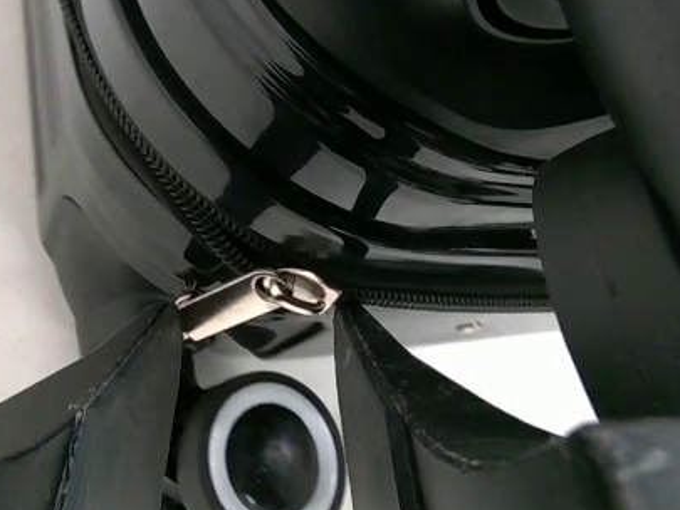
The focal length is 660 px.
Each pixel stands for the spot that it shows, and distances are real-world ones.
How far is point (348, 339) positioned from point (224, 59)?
6.0 cm

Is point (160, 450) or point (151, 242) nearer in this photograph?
point (160, 450)

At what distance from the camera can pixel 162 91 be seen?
13.8cm

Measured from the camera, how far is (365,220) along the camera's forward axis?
0.492 ft

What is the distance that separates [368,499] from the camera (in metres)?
0.09

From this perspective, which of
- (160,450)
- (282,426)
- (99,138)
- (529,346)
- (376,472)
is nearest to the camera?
(376,472)

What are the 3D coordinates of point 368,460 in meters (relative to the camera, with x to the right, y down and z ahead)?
(0.004, 0.029, 0.092)

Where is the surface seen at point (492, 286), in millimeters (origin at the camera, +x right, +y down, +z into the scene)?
(37, 7, 166)

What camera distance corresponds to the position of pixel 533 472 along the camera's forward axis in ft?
0.14

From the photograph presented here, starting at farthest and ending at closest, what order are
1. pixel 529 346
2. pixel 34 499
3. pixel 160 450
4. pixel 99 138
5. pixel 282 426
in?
pixel 529 346, pixel 282 426, pixel 99 138, pixel 160 450, pixel 34 499

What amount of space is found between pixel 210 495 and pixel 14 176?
13.3 cm

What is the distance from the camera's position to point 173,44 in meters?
0.13

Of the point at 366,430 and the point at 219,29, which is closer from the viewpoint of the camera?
the point at 366,430

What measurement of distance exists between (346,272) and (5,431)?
0.10 meters

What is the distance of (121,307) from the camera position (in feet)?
0.64

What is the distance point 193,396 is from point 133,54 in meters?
0.11

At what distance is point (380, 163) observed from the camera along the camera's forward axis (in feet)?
0.45

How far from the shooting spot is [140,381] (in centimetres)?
10.4

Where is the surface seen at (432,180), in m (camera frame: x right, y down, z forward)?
(0.019, -0.016, 0.141)

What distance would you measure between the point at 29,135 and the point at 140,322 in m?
0.15

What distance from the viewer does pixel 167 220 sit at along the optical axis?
0.522 feet

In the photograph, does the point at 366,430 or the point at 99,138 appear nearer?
the point at 366,430

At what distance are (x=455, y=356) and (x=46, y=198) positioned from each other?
0.637 feet
